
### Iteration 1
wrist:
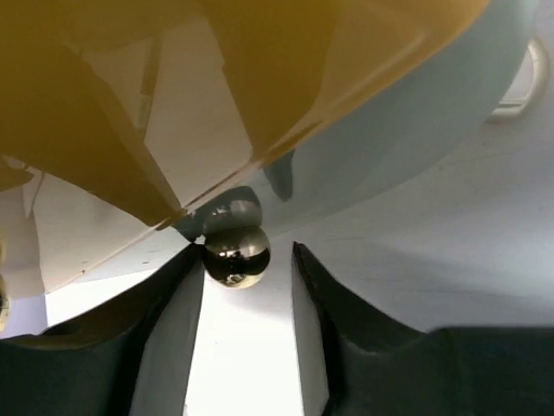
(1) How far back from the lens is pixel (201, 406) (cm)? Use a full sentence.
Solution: The camera is separated from pixel (201, 406) by 29.3 cm.

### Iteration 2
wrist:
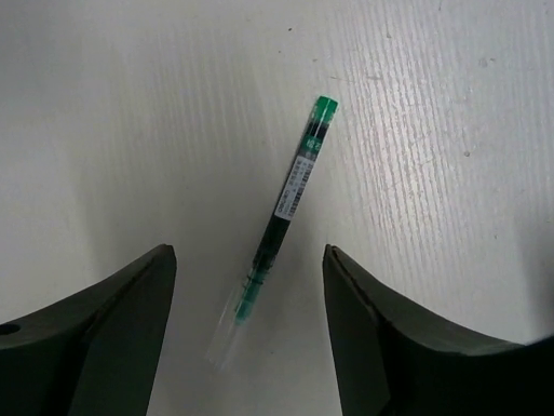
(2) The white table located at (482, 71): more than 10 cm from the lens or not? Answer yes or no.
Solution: Yes
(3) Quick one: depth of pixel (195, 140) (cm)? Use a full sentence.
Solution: The camera is separated from pixel (195, 140) by 20.5 cm.
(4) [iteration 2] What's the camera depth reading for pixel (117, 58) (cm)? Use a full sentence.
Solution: The range from the camera to pixel (117, 58) is 20.3 cm.
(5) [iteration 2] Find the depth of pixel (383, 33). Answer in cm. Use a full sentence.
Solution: Along the camera's viewing axis, pixel (383, 33) is 19.2 cm out.
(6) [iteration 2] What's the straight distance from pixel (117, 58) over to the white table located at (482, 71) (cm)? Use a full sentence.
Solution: As the crow flies, pixel (117, 58) to the white table located at (482, 71) is 17.1 cm.
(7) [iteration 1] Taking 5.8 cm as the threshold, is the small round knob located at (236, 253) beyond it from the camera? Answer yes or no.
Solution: Yes
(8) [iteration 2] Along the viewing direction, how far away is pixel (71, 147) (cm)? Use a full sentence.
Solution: The camera sees pixel (71, 147) at a depth of 21.1 cm.
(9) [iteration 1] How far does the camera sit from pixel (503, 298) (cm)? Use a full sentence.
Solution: The photo places pixel (503, 298) at a depth of 13.2 cm.
